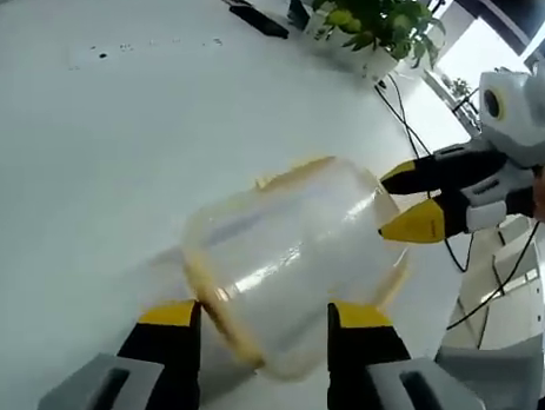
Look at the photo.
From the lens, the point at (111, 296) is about 14 centimetres away.
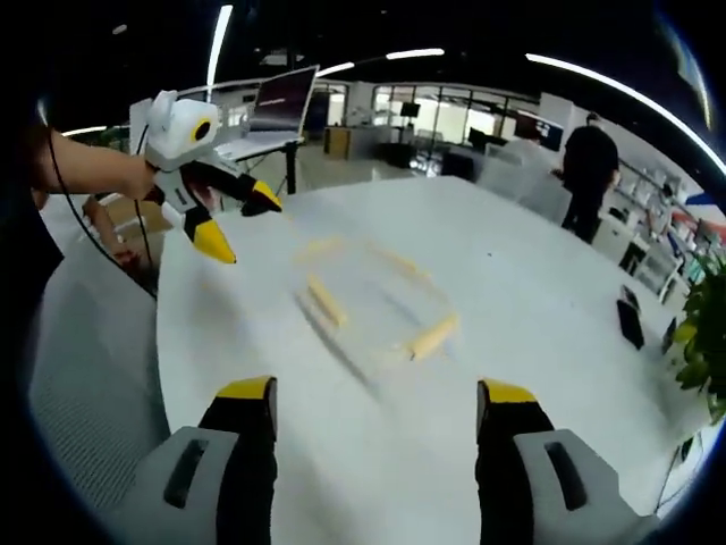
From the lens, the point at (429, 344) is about 19 centimetres away.
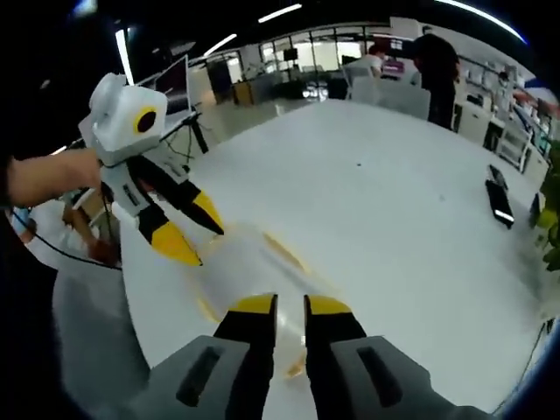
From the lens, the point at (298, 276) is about 25 centimetres away.
